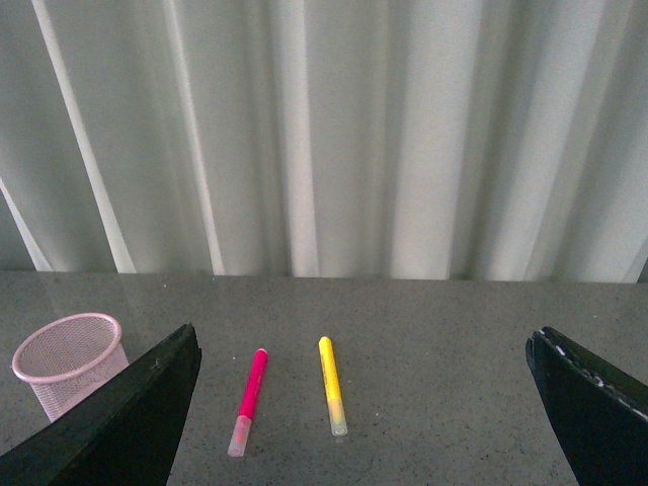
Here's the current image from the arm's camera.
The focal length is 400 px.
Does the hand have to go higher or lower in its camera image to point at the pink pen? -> down
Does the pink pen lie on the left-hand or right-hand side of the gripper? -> left
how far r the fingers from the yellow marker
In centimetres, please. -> 35.7 cm
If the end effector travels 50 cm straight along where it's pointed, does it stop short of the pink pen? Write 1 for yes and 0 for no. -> 0
